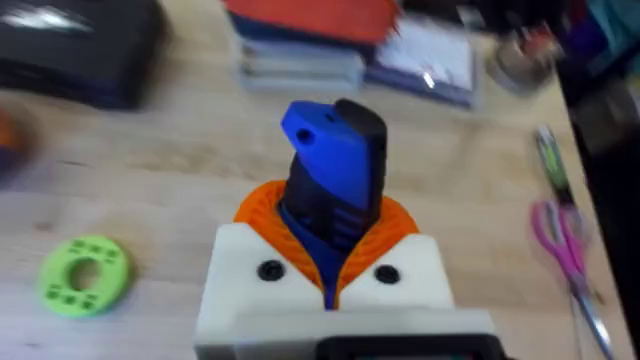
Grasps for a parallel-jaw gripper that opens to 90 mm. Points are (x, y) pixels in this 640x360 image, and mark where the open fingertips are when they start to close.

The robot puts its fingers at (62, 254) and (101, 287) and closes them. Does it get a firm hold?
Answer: No

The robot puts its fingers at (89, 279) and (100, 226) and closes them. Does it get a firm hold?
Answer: Yes

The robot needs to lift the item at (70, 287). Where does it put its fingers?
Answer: [[90, 275], [114, 232]]

